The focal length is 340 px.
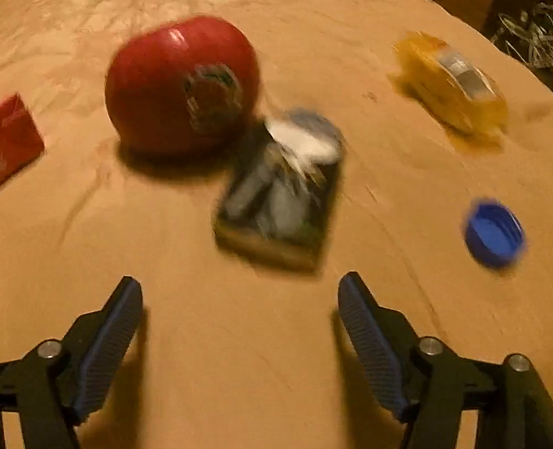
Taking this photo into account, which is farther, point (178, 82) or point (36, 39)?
point (36, 39)

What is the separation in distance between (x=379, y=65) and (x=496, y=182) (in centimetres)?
14.1

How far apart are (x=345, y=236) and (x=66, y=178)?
14.3 cm

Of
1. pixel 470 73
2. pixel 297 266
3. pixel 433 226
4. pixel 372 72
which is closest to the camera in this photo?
pixel 297 266

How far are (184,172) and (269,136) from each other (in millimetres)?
46

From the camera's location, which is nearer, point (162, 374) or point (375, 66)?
point (162, 374)

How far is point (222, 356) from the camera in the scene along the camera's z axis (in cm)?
11.4

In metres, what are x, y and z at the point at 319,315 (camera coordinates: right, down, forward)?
(0.017, 0.036, 0.128)

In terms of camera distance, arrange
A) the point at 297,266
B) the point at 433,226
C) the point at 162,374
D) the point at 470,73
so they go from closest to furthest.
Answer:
the point at 162,374 < the point at 297,266 < the point at 433,226 < the point at 470,73

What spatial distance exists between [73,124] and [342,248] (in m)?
0.17

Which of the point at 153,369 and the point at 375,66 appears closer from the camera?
the point at 153,369

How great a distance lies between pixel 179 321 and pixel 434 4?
605 millimetres

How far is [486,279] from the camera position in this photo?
5.72 inches

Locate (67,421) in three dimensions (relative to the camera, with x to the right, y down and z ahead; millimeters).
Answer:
(-43, 44, 52)

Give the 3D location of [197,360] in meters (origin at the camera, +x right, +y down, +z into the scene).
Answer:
(-0.027, 0.050, 0.111)

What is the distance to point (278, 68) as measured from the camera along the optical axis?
0.23m

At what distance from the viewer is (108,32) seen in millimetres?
259

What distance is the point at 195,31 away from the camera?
0.407 ft

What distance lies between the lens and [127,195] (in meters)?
0.15

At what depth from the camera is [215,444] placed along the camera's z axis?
9.5 cm

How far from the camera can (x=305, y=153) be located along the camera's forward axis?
0.485 feet

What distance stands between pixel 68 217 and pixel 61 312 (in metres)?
0.05

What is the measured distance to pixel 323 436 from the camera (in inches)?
3.99
